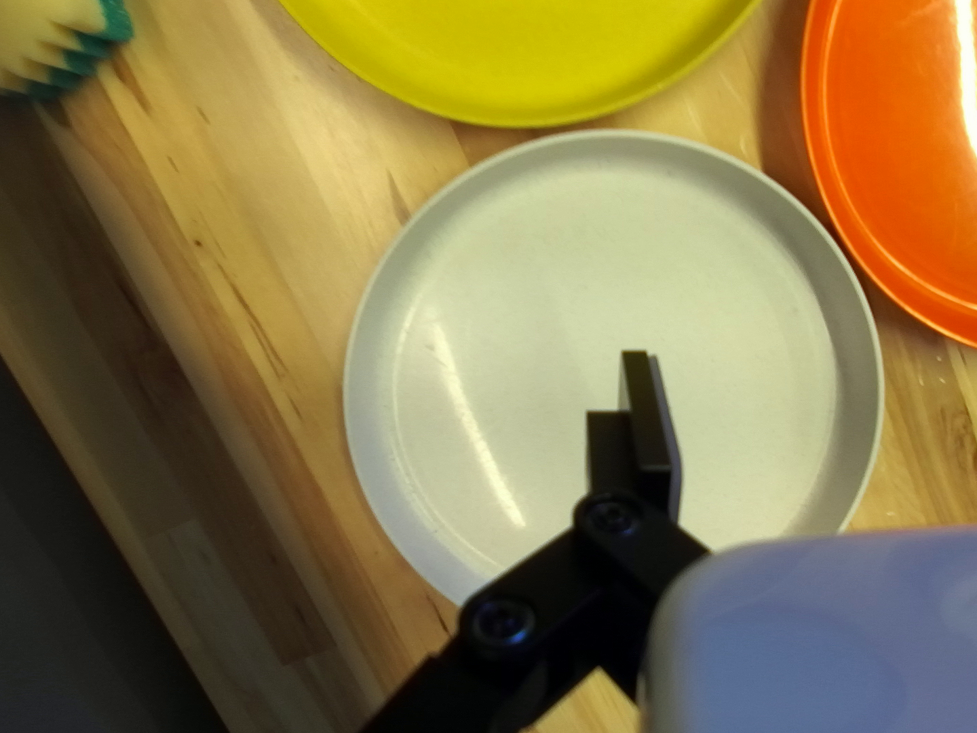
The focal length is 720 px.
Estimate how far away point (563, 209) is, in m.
0.34
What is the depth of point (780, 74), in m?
0.32
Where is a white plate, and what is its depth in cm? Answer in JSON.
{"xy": [524, 313], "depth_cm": 34.8}
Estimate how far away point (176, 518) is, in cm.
38.3
